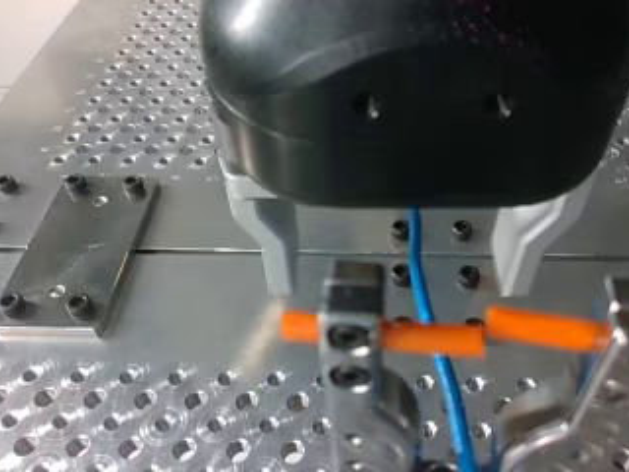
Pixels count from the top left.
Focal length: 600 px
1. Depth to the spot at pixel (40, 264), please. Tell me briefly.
It's roughly 11.4 in from the lens.
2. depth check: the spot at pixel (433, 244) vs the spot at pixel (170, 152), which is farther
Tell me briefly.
The spot at pixel (170, 152).
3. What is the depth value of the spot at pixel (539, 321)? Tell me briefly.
2.3 in or so.
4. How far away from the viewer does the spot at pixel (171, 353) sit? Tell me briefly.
I'd say 10.0 in.
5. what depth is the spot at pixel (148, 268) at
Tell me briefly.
It's roughly 11.4 in from the lens.
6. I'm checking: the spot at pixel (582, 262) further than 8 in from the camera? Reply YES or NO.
YES
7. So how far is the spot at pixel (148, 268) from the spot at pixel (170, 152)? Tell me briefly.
Approximately 3.5 in.
